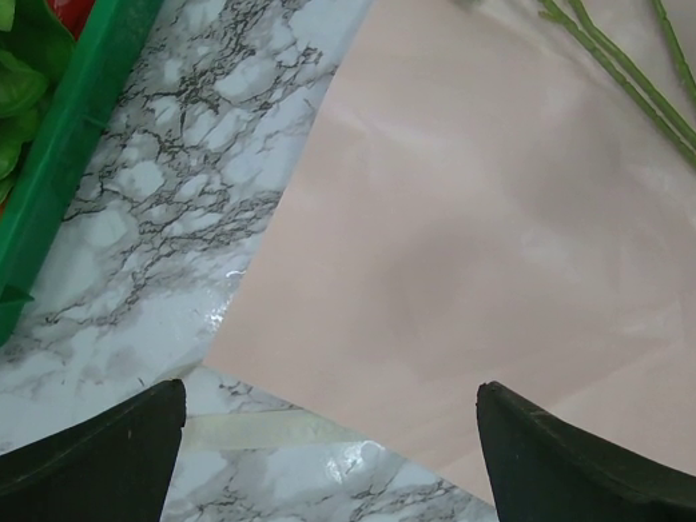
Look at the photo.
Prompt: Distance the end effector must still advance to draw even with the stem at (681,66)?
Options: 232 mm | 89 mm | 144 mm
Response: 232 mm

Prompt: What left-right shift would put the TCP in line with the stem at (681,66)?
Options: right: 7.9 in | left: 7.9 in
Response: right: 7.9 in

